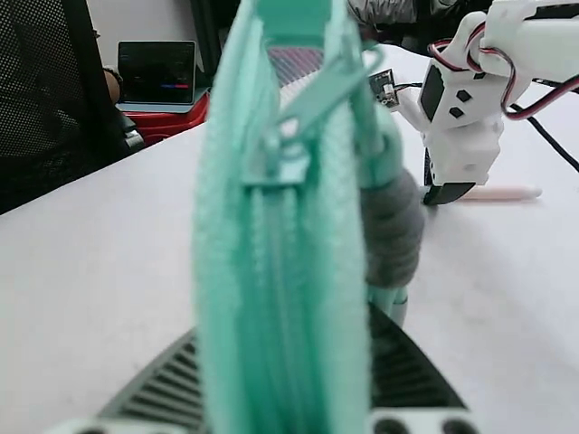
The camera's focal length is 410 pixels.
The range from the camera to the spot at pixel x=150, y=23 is 168.1 cm.
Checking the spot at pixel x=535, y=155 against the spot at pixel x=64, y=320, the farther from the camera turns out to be the spot at pixel x=535, y=155.
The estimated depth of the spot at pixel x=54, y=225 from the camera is 37.7 cm.
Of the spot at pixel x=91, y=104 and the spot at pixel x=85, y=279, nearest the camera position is the spot at pixel x=85, y=279.
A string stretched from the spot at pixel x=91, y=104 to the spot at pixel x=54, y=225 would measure 22.9 cm.
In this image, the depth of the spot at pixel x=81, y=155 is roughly 56.5 cm.
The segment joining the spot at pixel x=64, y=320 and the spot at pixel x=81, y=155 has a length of 33.7 cm.
